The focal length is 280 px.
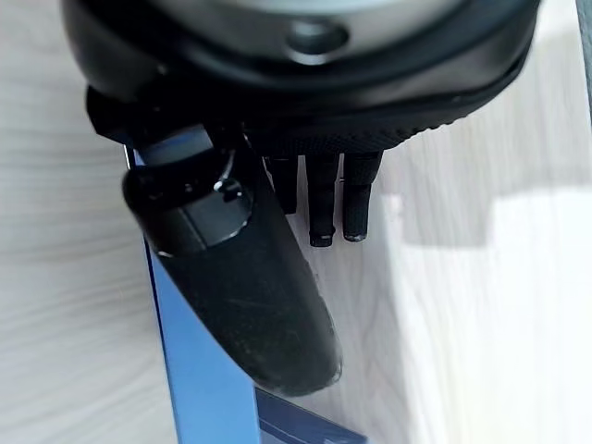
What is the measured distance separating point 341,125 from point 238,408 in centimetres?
11.7

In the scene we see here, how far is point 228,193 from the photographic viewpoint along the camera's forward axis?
2.08 inches

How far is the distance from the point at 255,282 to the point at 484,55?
0.053 meters

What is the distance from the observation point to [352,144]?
0.204 ft

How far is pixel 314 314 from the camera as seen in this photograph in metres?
0.069

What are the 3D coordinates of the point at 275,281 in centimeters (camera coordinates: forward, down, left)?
(5.7, 1.0, 0.4)

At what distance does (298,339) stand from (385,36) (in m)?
0.061

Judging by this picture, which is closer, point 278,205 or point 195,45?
point 195,45

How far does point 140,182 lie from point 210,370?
9.7cm

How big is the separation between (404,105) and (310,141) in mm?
21

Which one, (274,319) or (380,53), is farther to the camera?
(274,319)

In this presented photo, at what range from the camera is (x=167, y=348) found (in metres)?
0.130

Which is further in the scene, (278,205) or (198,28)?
(278,205)

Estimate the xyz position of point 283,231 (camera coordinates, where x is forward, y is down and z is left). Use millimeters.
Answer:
(61, 0, 3)

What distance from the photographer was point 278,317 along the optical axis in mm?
61

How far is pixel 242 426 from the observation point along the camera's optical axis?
0.126 metres

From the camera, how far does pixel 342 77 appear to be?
1.89 inches

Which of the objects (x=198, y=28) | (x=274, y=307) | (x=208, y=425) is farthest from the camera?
(x=208, y=425)

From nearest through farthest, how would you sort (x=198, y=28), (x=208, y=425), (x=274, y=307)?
(x=198, y=28), (x=274, y=307), (x=208, y=425)

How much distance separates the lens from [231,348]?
6.0 centimetres

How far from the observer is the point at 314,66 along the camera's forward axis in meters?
0.047

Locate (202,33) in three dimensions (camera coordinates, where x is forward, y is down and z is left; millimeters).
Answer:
(38, -27, 13)
